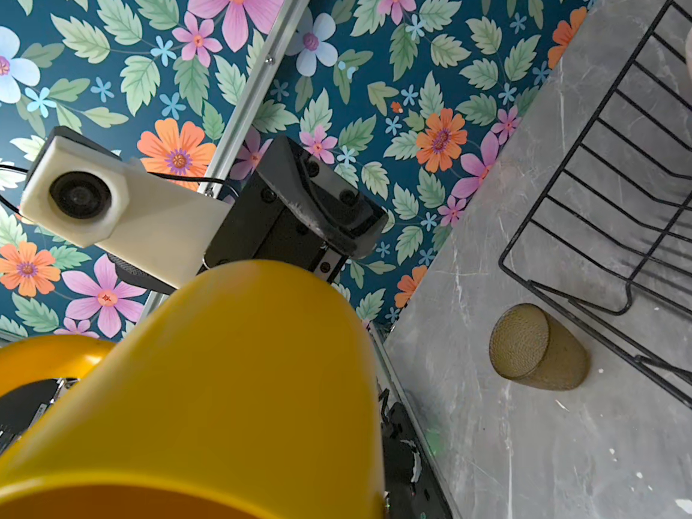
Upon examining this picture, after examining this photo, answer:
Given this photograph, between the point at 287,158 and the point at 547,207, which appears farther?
the point at 547,207

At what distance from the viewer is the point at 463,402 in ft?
1.711

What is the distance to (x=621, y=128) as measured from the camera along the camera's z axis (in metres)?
0.488

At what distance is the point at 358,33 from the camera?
0.641 metres

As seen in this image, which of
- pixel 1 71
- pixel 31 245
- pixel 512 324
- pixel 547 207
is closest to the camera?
pixel 512 324

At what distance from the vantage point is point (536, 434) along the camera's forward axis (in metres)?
0.415

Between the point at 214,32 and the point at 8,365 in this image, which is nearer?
the point at 8,365

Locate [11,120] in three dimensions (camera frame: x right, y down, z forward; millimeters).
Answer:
(-487, -187, 616)

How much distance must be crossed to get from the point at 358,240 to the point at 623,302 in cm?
34.3

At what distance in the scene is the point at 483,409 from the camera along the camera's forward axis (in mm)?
490

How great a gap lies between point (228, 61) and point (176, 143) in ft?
0.469

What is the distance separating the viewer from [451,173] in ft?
2.441

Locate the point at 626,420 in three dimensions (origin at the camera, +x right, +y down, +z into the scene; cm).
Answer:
(25.1, 13.5, 34.7)

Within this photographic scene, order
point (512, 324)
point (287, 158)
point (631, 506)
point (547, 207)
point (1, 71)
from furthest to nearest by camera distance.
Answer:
point (1, 71), point (547, 207), point (512, 324), point (631, 506), point (287, 158)

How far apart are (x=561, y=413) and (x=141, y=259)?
407 mm

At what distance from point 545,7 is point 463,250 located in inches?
15.45

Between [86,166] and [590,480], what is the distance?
0.438 meters

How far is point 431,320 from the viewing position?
0.659 meters

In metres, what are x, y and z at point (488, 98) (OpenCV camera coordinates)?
(0.249, -0.259, 0.706)

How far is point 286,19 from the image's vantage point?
1.935ft

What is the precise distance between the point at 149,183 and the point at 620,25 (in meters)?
0.657

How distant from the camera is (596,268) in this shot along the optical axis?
43.5 centimetres

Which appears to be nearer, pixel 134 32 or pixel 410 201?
pixel 134 32
